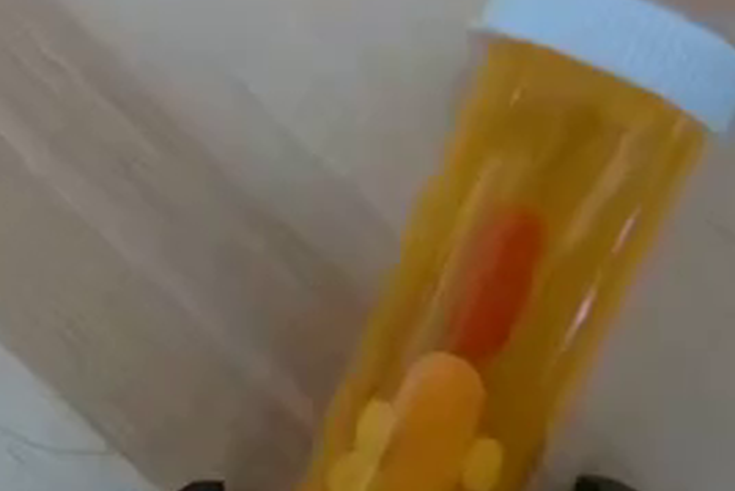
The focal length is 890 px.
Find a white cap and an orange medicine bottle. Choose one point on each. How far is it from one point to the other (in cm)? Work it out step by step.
White cap: at (560, 9), depth ≈ 8.4 cm
Orange medicine bottle: at (607, 89), depth ≈ 8.4 cm
Gap across the image ≈ 0.9 cm
Depth gap = 8.4 - 8.4 = 0.0 cm
Total distance = √(gap across the image² + depth gap²) = √(0.9² + 0.0²) = 0.9 cm
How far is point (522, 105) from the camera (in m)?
0.087
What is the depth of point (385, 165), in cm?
10.0
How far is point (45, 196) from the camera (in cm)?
10.4
